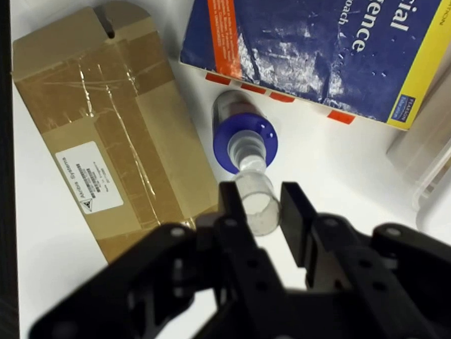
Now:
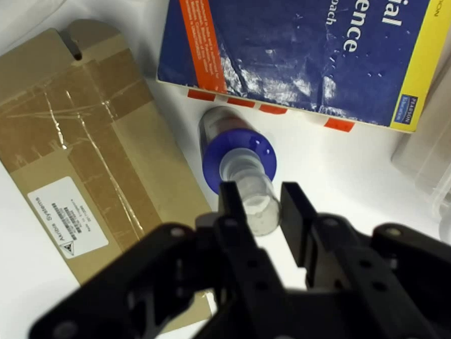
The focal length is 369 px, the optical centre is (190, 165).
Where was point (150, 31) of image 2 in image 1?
[176, 15]
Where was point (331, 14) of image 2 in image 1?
[344, 15]
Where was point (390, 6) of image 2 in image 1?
[399, 12]
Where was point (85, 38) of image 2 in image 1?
[119, 18]
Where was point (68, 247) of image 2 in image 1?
[87, 204]
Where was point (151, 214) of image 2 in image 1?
[164, 182]
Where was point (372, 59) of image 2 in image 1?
[377, 60]
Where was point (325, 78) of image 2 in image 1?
[332, 74]
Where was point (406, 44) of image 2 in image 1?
[411, 48]
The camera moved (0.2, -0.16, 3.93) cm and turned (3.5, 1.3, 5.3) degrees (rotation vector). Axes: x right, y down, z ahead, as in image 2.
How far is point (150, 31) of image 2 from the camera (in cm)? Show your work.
Match in image 1: (176, 15)
Lens distortion: small
With the camera's turn undone = (176, 15) rotated by (-3.5, -1.3, -5.3) degrees = (156, 43)
Parallax in y = 43 - 31 = 12 px
Pixels from centre = 43 - 165 = -122 px
Depth = (focal length * move down - pixels from centre * move ahead) / parallax = (369 * (-0.16) - (-122) * 3.93) / 12 = (-59.04 - (-479.46)) / 12 = 420.42 / 12 = 35.0 cm
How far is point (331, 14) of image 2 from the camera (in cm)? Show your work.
Match in image 1: (344, 15)
Lens distortion: small
With the camera's turn undone = (344, 15) rotated by (-3.5, -1.3, -5.3) degrees = (318, 29)
Parallax in y = 29 - 14 = 15 px
Pixels from centre = 29 - 165 = -136 px
Depth = (focal length * move down - pixels from centre * move ahead) / parallax = (369 * (-0.16) - (-136) * 3.93) / 15 = (-59.04 - (-534.48)) / 15 = 475.44 / 15 = 31.7 cm
